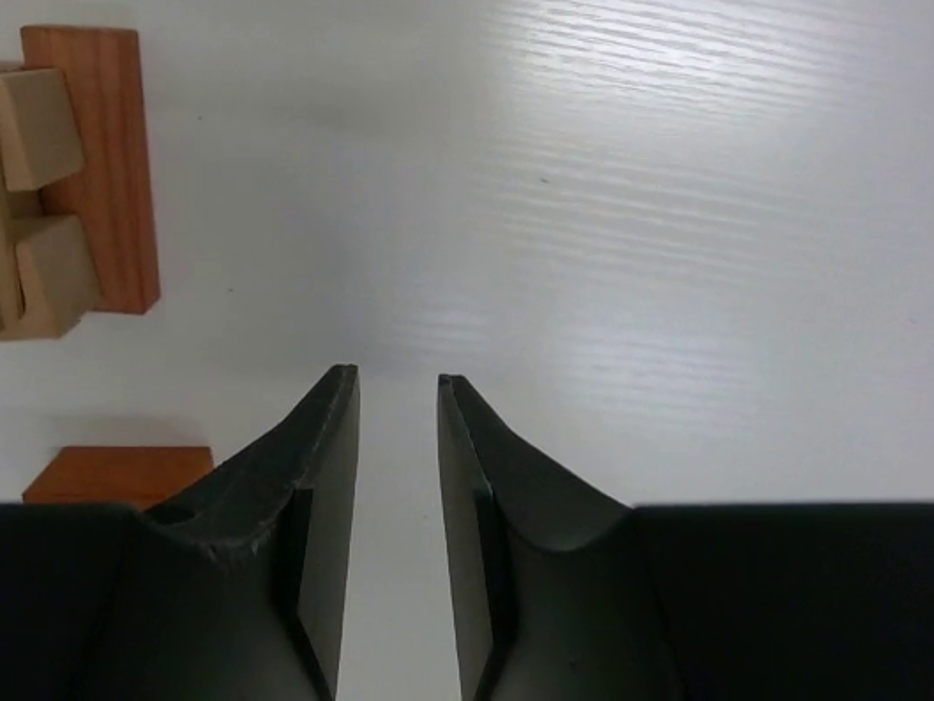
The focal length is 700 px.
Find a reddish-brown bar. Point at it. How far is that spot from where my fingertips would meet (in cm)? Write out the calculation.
Where the fingertips would meet: pixel (391, 386), depth ≈ 14.9 cm
Reddish-brown bar: pixel (106, 193), depth ≈ 21.5 cm
Forward = object depth - fingertip depth = 21.5 - 14.9 = 6.6 cm
Right of the fingertips ≈ -9.0 cm
Down from the fingertips ≈ -5.0 cm
Distance = √(forward² + right² + down²) = √(6.6² + (-9.0)² + (-5.0)²) = 12.2 cm
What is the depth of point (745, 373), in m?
0.237
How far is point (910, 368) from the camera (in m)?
0.233
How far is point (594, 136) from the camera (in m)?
0.212
